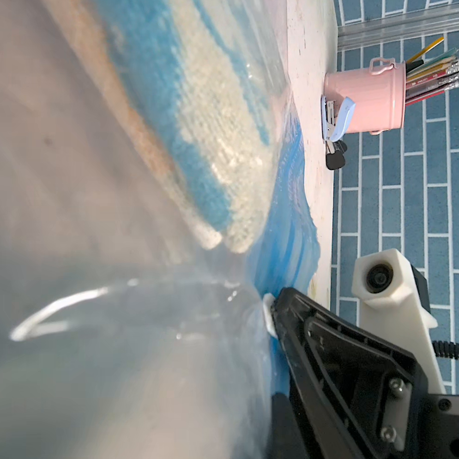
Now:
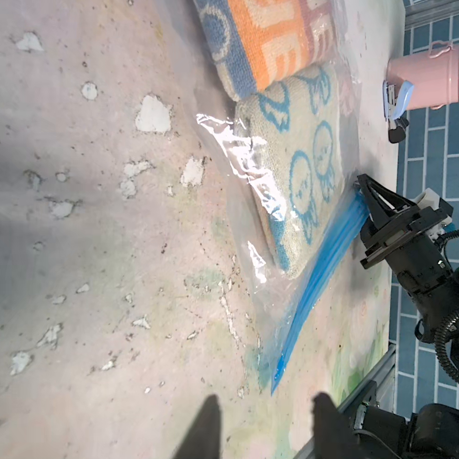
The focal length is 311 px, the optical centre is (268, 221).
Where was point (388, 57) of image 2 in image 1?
[325, 71]
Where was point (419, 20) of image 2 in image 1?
[350, 43]
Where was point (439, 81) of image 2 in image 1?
[382, 102]
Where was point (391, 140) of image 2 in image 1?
[329, 166]
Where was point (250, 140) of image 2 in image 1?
moved
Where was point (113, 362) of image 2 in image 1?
out of view
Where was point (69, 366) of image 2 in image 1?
out of view
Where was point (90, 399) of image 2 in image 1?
out of view
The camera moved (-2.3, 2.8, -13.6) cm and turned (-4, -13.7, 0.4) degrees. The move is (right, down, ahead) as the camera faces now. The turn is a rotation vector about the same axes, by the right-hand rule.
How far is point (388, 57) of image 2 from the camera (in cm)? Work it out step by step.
Match in image 1: (325, 71)
Lens distortion: small, but non-square pixels can throw off triangulation
Depth ≈ 56.9 cm
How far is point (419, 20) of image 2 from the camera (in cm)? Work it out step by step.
Match in image 1: (350, 43)
Lens distortion: small, but non-square pixels can throw off triangulation
Depth ≈ 72.7 cm
